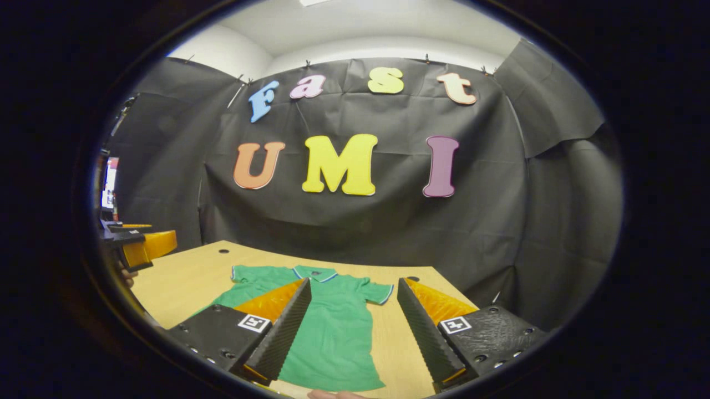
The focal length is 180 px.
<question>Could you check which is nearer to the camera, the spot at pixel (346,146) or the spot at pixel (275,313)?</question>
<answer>Should be the spot at pixel (275,313).</answer>
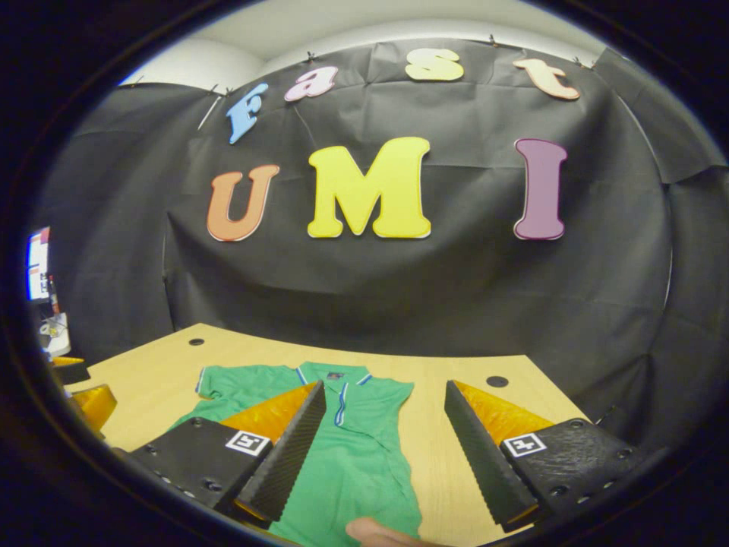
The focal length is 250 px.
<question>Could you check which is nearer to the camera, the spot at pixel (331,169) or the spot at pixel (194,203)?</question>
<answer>Should be the spot at pixel (331,169).</answer>
